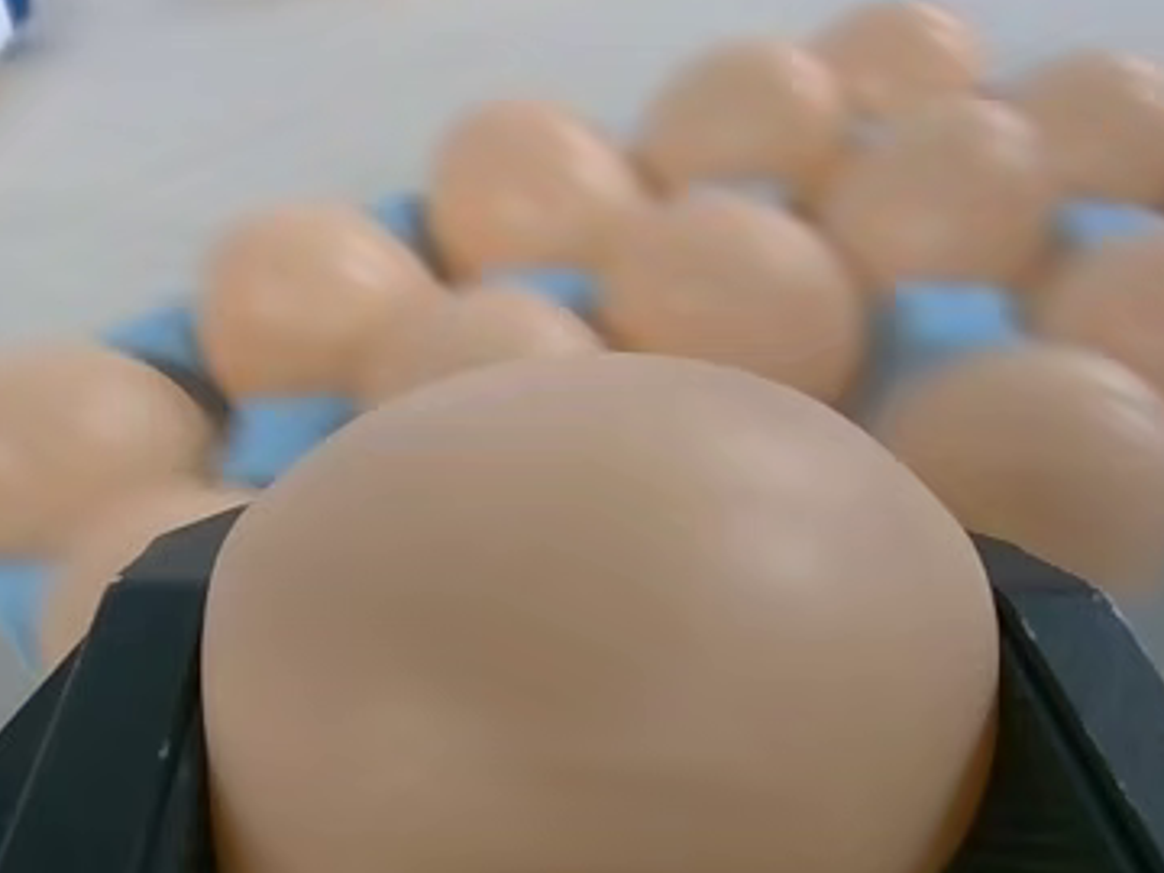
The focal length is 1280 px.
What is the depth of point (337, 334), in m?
0.20
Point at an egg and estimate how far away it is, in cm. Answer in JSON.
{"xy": [599, 657], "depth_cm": 6.7}
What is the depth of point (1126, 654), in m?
0.07
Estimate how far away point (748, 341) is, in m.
0.18
